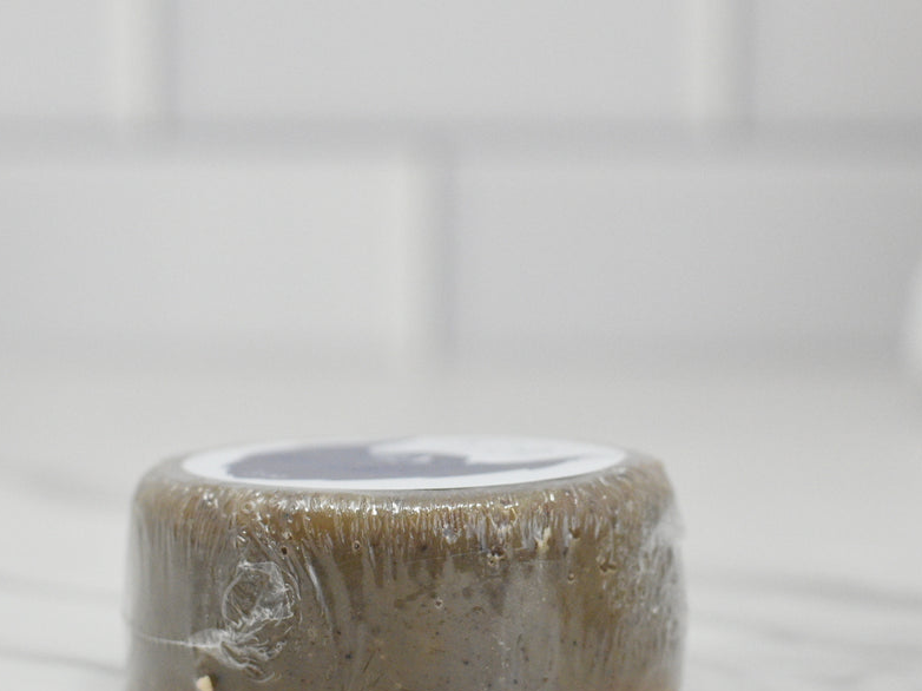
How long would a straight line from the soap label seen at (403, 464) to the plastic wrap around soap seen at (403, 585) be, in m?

Estimated: 0.029 meters.

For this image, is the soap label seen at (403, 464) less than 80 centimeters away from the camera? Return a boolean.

true

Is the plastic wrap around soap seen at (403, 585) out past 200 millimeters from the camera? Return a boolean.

true

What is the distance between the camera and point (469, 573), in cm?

It's roughly 36.9 centimeters from the lens.

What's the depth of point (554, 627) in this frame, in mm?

About 373 millimeters.

